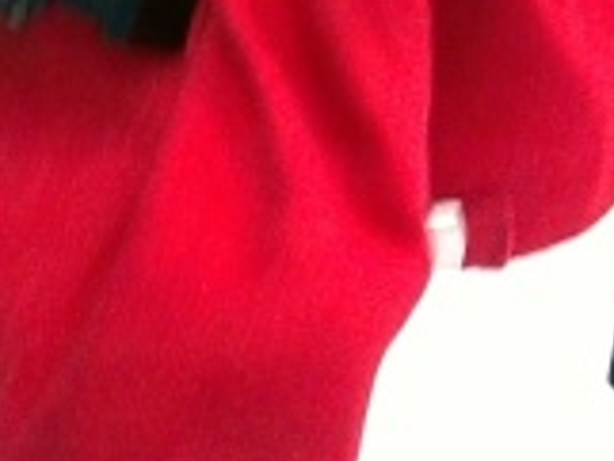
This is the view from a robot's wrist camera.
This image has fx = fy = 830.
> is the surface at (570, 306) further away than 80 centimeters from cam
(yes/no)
no
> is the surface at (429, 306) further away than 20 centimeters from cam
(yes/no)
yes
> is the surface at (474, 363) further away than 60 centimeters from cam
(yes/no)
no
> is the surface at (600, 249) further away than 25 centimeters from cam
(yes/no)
yes
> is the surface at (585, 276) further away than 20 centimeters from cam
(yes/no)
yes
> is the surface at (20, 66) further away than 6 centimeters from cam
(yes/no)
yes
